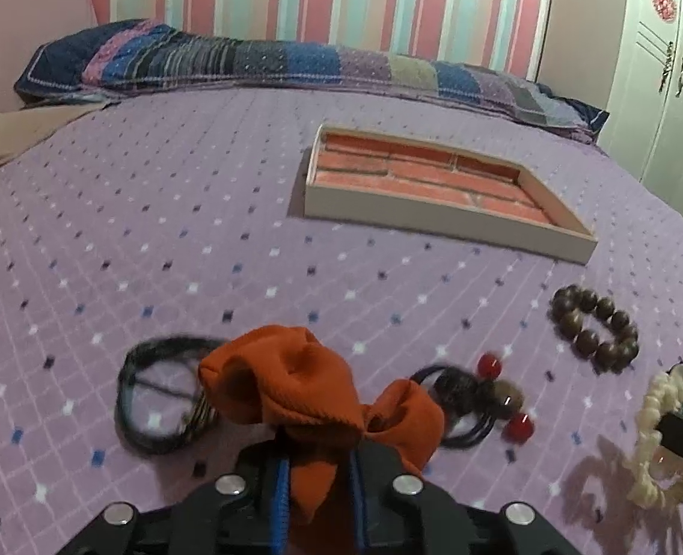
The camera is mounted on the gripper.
The patchwork pillow near x=257, y=64 has a depth from the camera of 98.1cm.
The orange scrunchie near x=291, y=386 and the patchwork pillow near x=257, y=64 are 114.9cm apart.
Along the camera's viewing axis, the orange scrunchie near x=291, y=386 is 9.0cm out.
Between the spot at pixel x=570, y=85 and the spot at pixel x=46, y=464, the one that lies farther from the camera is the spot at pixel x=570, y=85.
